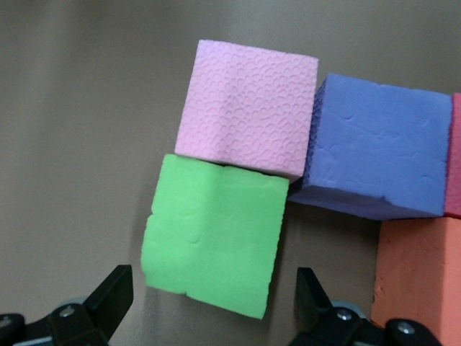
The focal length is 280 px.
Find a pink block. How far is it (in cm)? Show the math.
Pixel: (247, 114)
Edges: (187, 95), (310, 120)
Size in pixels = √((310 − 187)² + (120 − 95)²) = 126 px
Physical size ≈ 5.9 cm
Distance = focal length × physical size / size in pixels = 280 × 5.9 / 126 = 13.1 cm
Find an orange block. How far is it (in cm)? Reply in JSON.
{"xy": [418, 264], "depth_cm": 13.5}
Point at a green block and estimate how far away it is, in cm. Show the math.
Pixel: (212, 234)
Edges: (199, 299), (226, 167)
Size in pixels = √((226 − 199)² + (299 − 167)²) = 135 px
Physical size ≈ 5.9 cm
Distance = focal length × physical size / size in pixels = 280 × 5.9 / 135 = 12.2 cm
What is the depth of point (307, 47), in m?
0.204
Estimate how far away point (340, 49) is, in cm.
20.3
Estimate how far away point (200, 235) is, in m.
0.123
